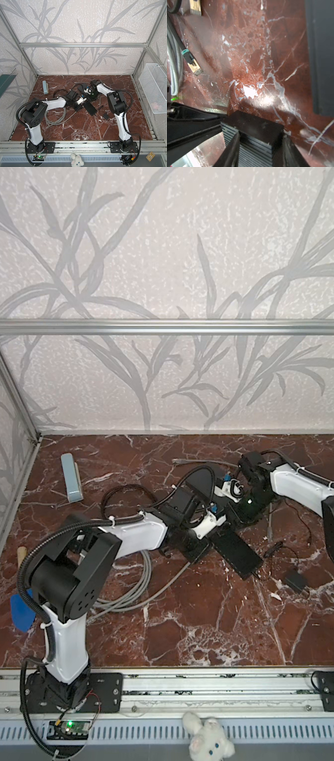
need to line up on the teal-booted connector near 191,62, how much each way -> I'd say 96 mm to the left and 53 mm up.
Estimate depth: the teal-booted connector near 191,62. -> I'd estimate 136 mm.
